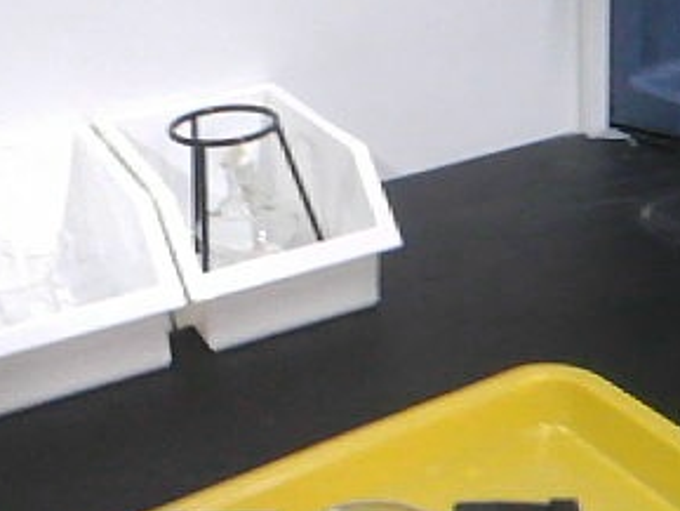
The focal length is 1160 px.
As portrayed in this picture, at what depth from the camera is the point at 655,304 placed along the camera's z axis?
81.3 centimetres

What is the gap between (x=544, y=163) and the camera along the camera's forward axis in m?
1.065

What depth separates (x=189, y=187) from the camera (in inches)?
33.38

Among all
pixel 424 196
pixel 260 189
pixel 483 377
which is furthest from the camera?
pixel 424 196

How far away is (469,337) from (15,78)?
0.401 meters

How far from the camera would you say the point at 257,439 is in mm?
707

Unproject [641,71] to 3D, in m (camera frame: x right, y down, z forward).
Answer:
(0.285, -0.173, 1.102)

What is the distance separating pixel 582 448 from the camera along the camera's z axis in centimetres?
66.5

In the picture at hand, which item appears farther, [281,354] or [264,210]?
[264,210]

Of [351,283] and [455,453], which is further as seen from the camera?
[351,283]

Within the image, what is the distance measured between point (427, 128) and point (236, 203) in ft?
0.873

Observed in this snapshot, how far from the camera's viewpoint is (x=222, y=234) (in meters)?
0.859

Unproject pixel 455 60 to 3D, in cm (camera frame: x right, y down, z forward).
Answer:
(10.4, -17.6, 105.3)

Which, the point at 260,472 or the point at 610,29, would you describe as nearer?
the point at 260,472

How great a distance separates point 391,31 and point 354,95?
0.063m

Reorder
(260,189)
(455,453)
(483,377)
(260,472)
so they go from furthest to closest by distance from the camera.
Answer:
1. (260,189)
2. (483,377)
3. (455,453)
4. (260,472)

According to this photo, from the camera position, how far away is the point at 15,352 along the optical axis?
28.38 inches

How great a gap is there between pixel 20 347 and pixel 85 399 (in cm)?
6.8

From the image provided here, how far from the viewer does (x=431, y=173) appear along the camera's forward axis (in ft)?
3.518

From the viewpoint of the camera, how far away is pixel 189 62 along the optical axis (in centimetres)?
95.1

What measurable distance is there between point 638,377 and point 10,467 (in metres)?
0.393

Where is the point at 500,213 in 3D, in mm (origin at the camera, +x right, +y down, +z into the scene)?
(135, -35, 976)

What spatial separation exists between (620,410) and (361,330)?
225 millimetres
